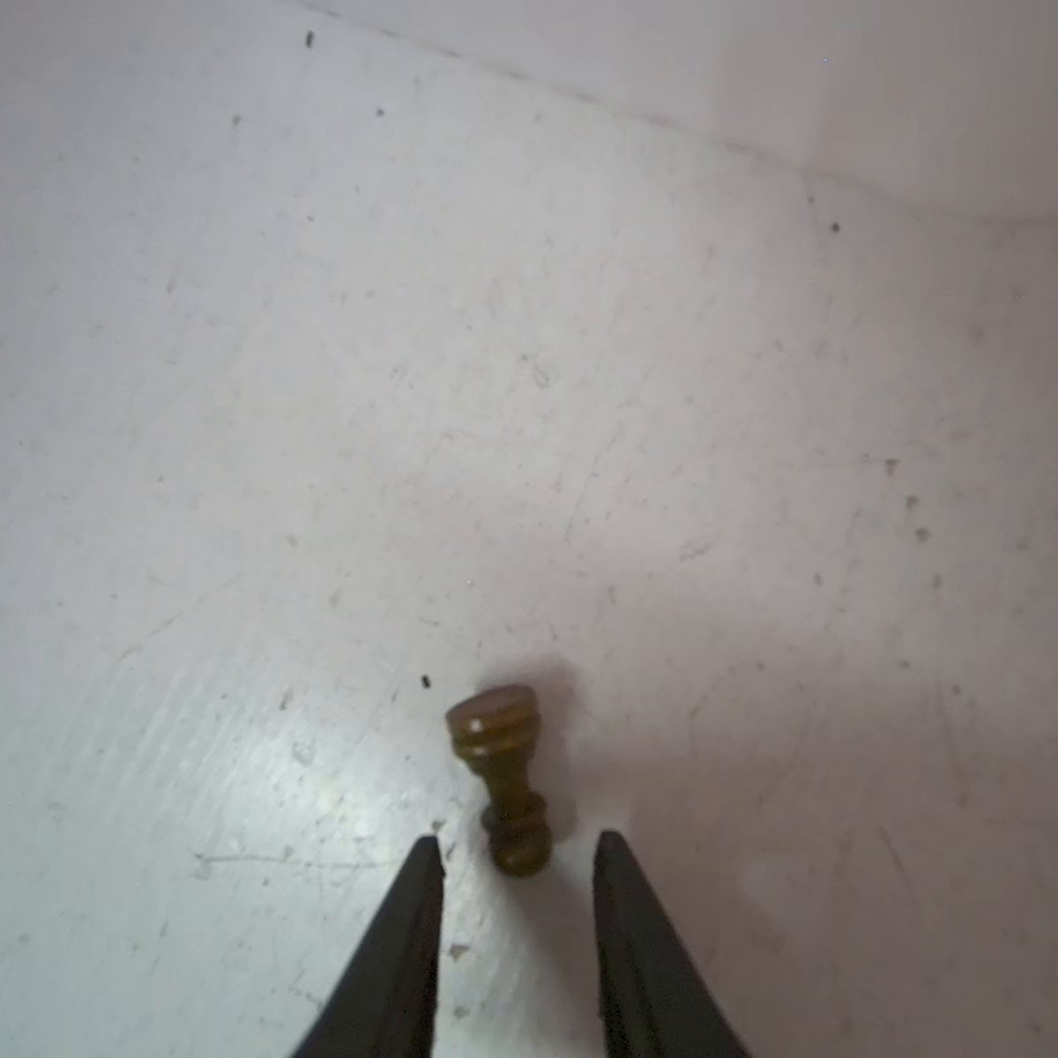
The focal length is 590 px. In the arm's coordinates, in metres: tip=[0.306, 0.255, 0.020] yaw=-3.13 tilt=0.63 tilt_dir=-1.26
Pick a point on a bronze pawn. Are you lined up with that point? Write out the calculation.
Bronze pawn: pixel (507, 780)
Spot straight below the gripper: (532, 850)
Offset right in the picture ≈ -0.004 m
Offset up in the picture ≈ 0.011 m
Picture right, in the arm's axes = (cos(yaw), sin(yaw)) = (cos(-3.13), sin(-3.13)) = (-1.000, -0.012)
Picture up, in the arm's axes = (-sin(yaw), cos(yaw)) = (0.012, -1.000)
Move = offset right * picture right + offset up * picture up = -0.004 * (-1.000, -0.012) + 0.011 * (0.012, -1.000) = (0.004, -0.011) m
Goal = tip + move = (0.306, 0.255) + (0.004, -0.011) = (0.310, 0.244) m
Distance to move = sqrt(0.004^2 + (-0.011)^2) = 0.012 m
Lined up (within 0.02 m)? 0.012 < 0.02, so yes
